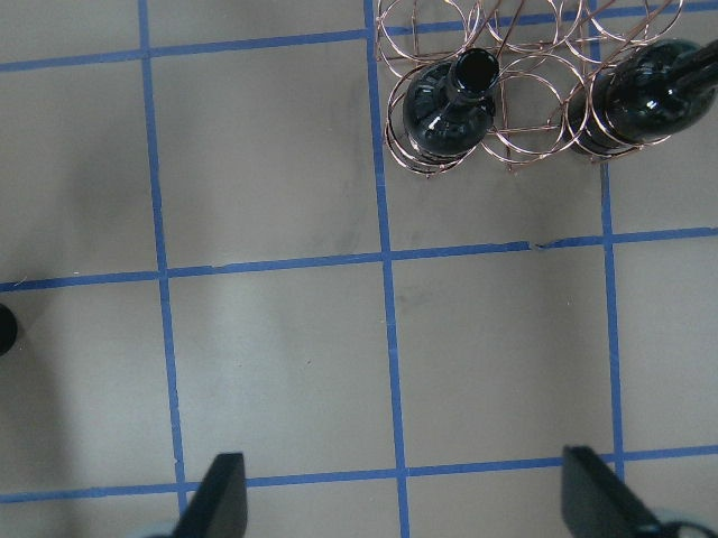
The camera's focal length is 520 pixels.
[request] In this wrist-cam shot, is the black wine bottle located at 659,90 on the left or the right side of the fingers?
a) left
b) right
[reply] b
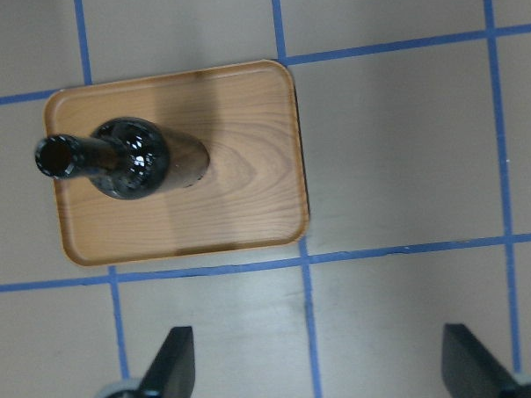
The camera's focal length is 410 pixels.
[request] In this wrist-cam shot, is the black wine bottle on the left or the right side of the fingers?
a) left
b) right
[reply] a
